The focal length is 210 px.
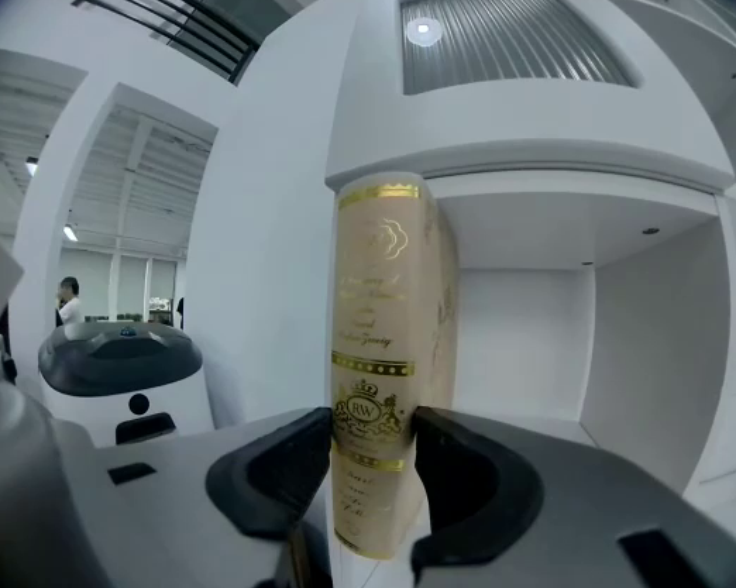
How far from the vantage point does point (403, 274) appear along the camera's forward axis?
3.50 inches

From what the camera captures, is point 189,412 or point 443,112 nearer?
point 443,112

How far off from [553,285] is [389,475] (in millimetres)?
319

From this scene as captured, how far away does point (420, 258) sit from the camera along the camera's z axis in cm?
9.2

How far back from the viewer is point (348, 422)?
0.09m

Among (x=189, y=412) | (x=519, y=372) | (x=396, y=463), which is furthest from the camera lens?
(x=189, y=412)

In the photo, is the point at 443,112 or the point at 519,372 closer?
the point at 443,112

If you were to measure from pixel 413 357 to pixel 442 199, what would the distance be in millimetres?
98

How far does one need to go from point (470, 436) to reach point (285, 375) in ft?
1.73

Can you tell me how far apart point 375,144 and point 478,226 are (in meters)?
0.09

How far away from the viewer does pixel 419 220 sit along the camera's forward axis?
9.3cm

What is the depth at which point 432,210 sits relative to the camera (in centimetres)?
10.4

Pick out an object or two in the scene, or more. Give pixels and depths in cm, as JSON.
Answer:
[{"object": "book", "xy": [385, 357], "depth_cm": 8.6}]

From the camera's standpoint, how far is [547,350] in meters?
0.24

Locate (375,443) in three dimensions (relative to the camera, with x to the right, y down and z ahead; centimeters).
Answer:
(0.3, 6.8, 8.4)

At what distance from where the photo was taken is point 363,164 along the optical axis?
130 mm

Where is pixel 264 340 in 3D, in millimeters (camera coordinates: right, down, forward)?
(-290, 127, 555)

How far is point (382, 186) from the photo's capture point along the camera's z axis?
0.304 ft
